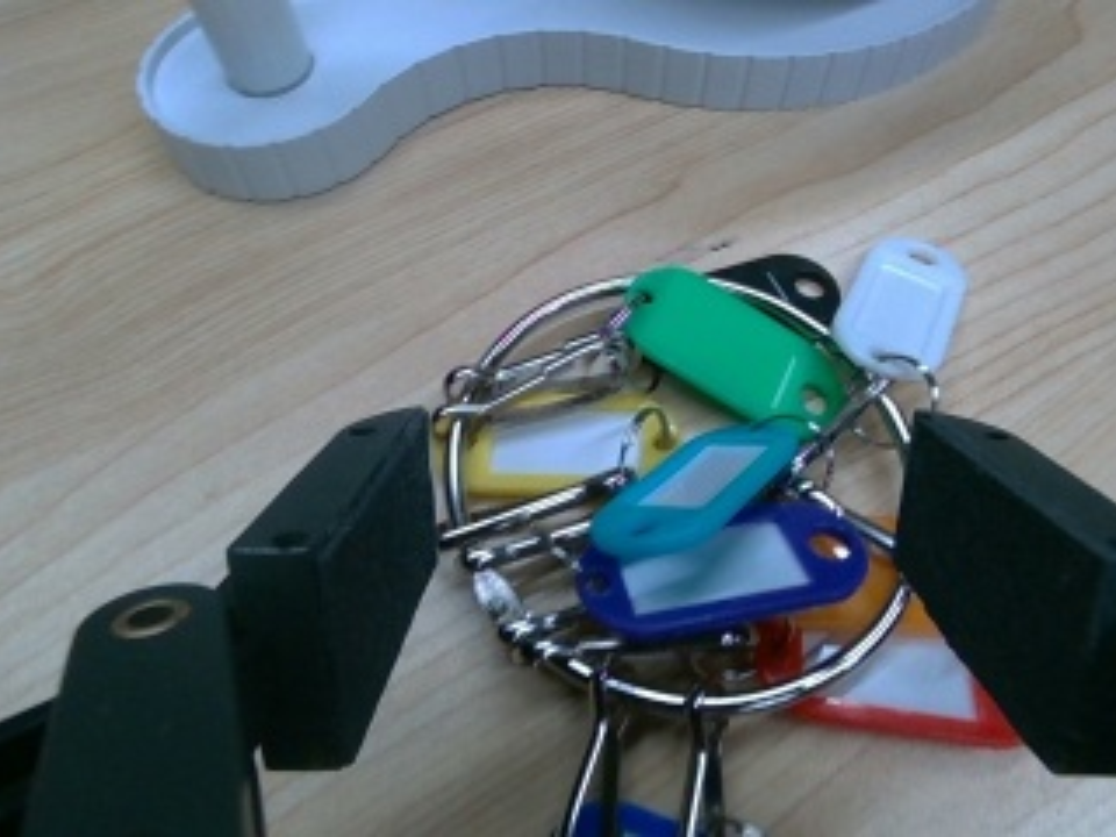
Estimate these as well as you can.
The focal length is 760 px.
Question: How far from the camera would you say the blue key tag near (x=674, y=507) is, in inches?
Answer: It's 4.6 in away.

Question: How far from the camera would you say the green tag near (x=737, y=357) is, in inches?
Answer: It's 5.8 in away.

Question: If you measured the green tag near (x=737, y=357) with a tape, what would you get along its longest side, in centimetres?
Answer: Probably 4.7 cm.

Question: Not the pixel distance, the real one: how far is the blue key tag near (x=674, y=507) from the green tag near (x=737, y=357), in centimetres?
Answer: That's roughly 4.1 cm.

